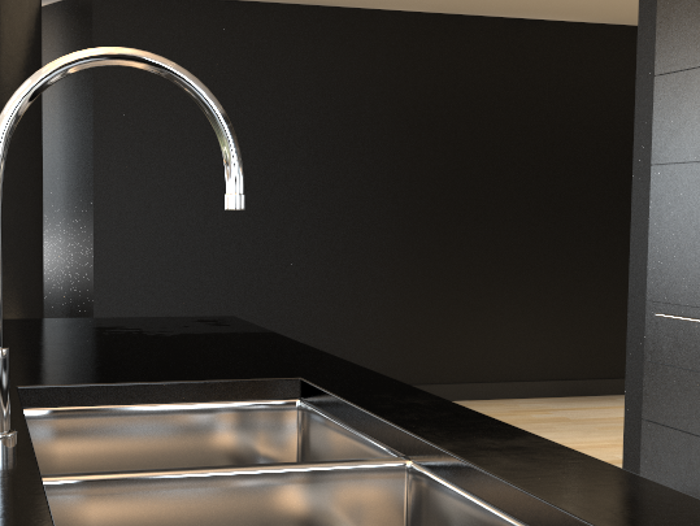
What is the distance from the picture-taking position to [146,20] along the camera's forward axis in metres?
7.45

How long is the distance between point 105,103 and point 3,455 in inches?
255

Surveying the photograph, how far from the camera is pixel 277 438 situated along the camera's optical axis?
68.2 inches

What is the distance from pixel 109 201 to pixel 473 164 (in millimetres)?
2585

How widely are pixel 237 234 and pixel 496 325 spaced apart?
203 cm

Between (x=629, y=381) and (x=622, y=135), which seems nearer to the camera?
(x=629, y=381)

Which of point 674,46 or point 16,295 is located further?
point 674,46

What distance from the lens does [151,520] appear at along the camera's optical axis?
1218mm

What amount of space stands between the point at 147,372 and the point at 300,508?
0.58 metres

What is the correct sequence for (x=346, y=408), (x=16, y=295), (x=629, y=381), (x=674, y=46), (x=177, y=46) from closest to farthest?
(x=346, y=408) < (x=16, y=295) < (x=674, y=46) < (x=629, y=381) < (x=177, y=46)

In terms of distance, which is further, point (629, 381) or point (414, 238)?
point (414, 238)

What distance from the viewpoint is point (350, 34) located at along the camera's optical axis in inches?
311

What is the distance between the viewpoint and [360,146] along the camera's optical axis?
7.96 meters

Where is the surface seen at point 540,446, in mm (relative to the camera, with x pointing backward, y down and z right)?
(-1248, 199, 207)

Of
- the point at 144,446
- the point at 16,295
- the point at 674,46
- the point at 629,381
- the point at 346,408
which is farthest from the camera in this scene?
the point at 629,381

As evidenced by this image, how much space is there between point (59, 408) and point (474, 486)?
0.73 m

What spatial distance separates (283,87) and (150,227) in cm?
131

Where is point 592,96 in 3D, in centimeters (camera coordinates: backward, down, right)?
(-850, -121, 176)

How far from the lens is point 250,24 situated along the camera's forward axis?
7672 mm

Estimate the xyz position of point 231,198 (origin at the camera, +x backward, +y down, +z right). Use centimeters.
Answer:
(-123, -7, -13)

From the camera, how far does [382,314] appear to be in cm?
806

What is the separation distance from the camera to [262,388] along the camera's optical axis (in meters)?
1.72

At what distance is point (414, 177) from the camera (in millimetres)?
8090
